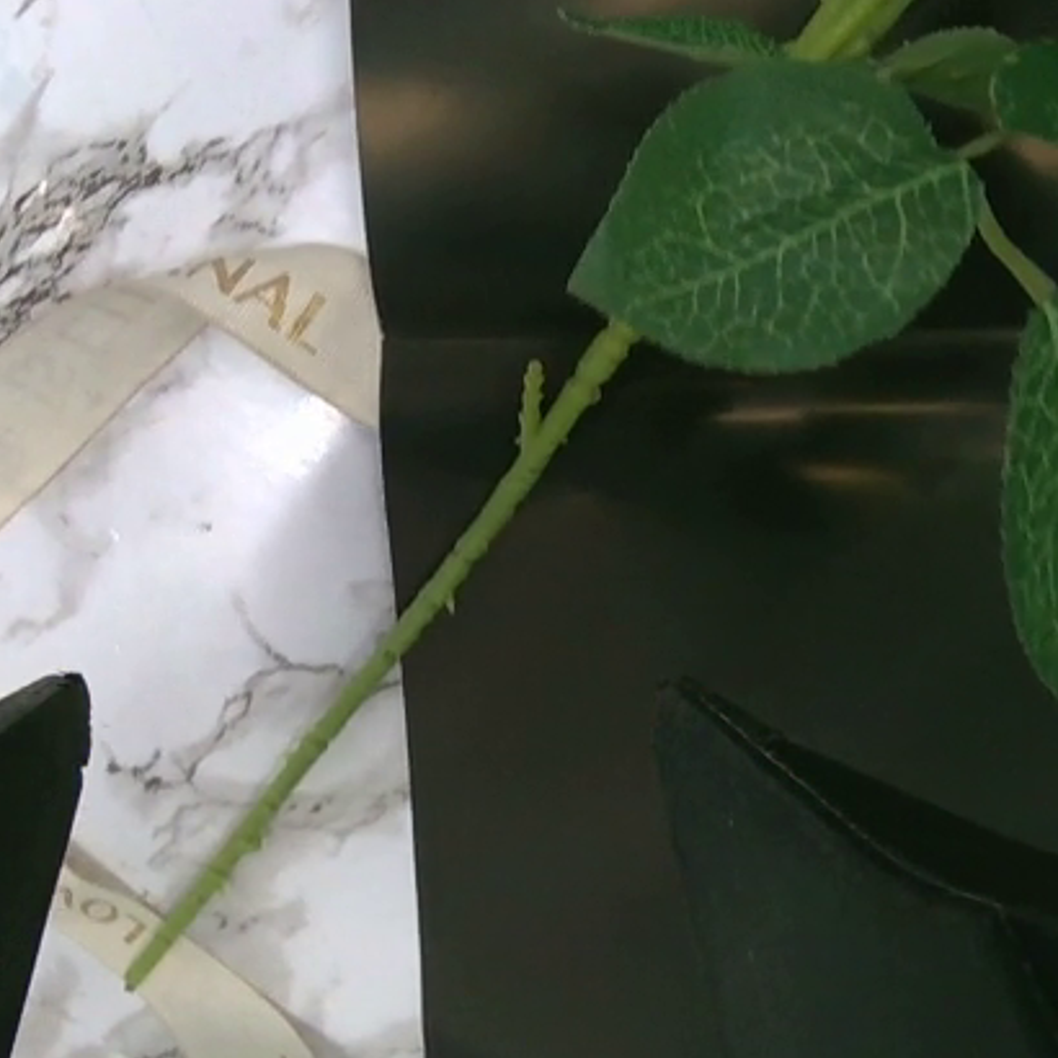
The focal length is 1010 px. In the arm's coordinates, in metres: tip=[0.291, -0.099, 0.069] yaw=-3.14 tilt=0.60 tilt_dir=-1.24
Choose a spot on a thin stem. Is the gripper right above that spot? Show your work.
Thin stem: at (496, 512)
Going straight down, the gripper lands at: (433, 592)
Gap right in the picture: about 0.012 m
Gap up in the picture: about 0.017 m
Picture right, in the arm's axes = (cos(yaw), sin(yaw)) = (cos(-3.14), sin(-3.14)) = (-1.000, -0.002)
Picture up, in the arm's axes = (-sin(yaw), cos(yaw)) = (0.002, -1.000)
Move = gap right * picture right + gap up * picture up = 0.012 * (-1.000, -0.002) + 0.017 * (0.002, -1.000) = (-0.012, -0.017) m
Goal = tip + move = (0.291, -0.099) + (-0.012, -0.017) = (0.279, -0.116) m
Length of the move = sqrt((-0.012)^2 + (-0.017)^2) = 0.021 m
Lined up (within 0.02 m)? 0.021 >= 0.02, so no
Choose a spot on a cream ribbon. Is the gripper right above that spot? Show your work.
Cream ribbon: at (45, 393)
Going straight down, the gripper lands at: (433, 592)
Gap right in the picture: about -0.081 m
Gap up in the picture: about 0.036 m
Picture right, in the arm's axes = (cos(yaw), sin(yaw)) = (cos(-3.14), sin(-3.14)) = (-1.000, -0.002)
Picture up, in the arm's axes = (-sin(yaw), cos(yaw)) = (0.002, -1.000)
Move = gap right * picture right + gap up * picture up = -0.081 * (-1.000, -0.002) + 0.036 * (0.002, -1.000) = (0.081, -0.036) m
Goal = tip + move = (0.291, -0.099) + (0.081, -0.036) = (0.372, -0.135) m
Length of the move = sqrt(0.081^2 + (-0.036)^2) = 0.089 m
Lined up (within 0.02 m)? 0.089 >= 0.02, so no
